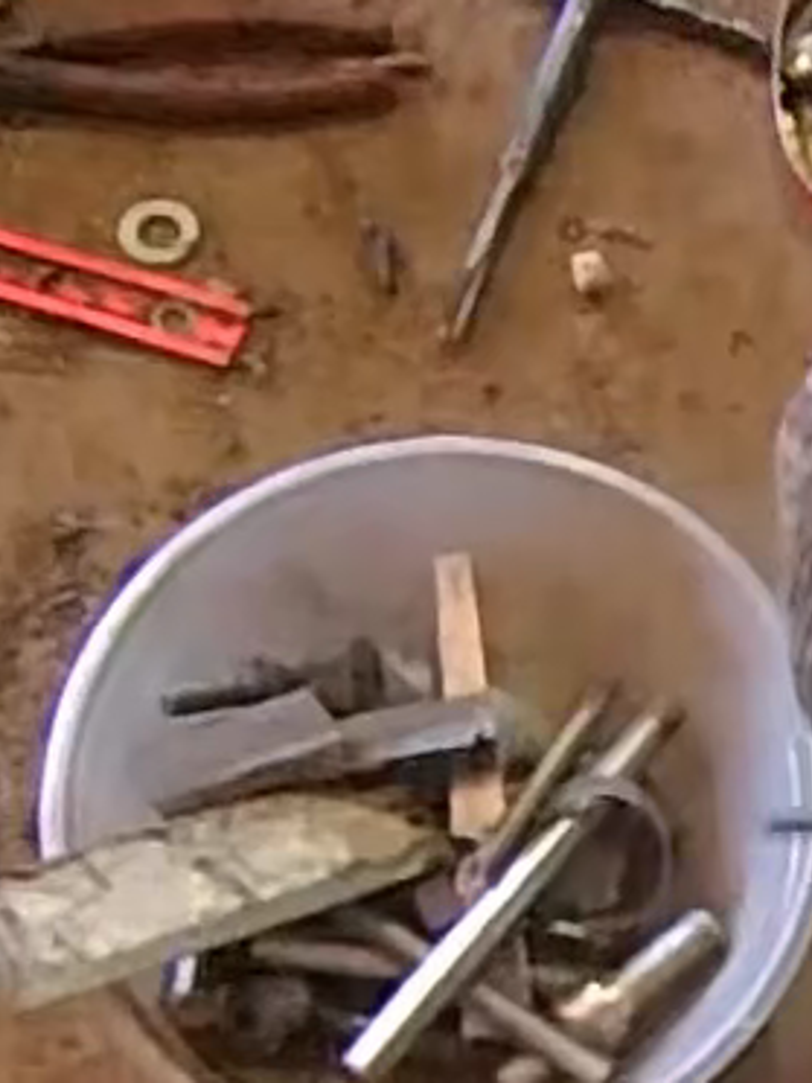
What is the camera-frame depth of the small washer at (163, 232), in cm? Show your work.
Edges: (115, 231), (202, 231)
Real size across the line of sight: about 2.6 cm
Apparent size = 202 - 115 = 87 px
Focal length: about 1900 px
Distance from the camera = focal length * real size / apparent size = 1900 * 2.6 / 87 = 56.8 cm
